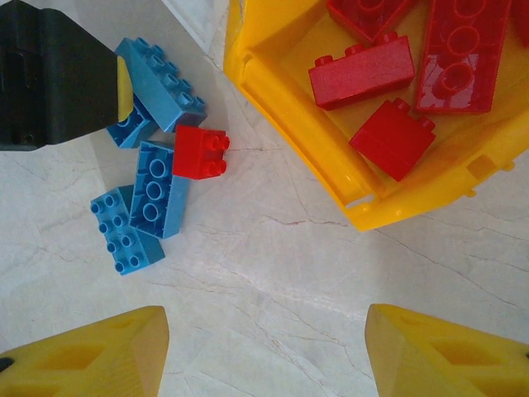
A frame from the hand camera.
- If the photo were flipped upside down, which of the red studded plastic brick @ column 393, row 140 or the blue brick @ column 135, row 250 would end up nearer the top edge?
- The blue brick
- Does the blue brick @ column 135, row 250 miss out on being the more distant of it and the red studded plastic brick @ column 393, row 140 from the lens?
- No
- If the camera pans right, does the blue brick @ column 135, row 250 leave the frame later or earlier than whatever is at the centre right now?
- Earlier
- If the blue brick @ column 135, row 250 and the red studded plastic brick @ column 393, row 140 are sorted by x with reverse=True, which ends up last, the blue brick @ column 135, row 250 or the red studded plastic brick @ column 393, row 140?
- The blue brick
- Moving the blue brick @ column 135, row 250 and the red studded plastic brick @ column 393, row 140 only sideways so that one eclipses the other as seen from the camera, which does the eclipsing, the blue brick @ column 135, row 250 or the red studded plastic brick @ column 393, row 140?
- The red studded plastic brick
